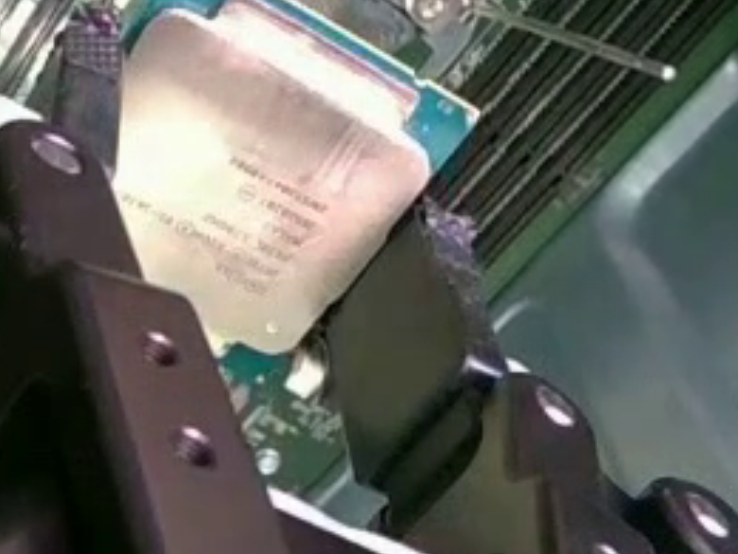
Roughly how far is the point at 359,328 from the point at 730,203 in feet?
0.454

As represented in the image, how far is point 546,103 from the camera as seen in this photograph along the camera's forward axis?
0.916 ft

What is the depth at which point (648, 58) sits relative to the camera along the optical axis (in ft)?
0.904

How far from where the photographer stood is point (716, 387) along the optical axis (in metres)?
0.237

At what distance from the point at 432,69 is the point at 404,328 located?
14.0cm

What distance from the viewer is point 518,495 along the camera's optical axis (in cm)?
10.7

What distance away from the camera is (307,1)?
0.844ft

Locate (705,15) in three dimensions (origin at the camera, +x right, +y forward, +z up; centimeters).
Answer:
(7.4, 27.0, 5.9)

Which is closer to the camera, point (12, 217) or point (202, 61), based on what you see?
point (12, 217)

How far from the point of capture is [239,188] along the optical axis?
145 mm

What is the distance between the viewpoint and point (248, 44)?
13.6cm

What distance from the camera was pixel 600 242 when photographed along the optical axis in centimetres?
29.1

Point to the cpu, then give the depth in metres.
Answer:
(254, 208), 0.147 metres

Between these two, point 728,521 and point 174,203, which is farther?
point 174,203

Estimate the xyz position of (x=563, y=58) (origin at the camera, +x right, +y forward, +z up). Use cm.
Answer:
(4.4, 27.3, 5.1)

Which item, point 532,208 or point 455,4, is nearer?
point 455,4

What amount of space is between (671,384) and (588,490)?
141 millimetres
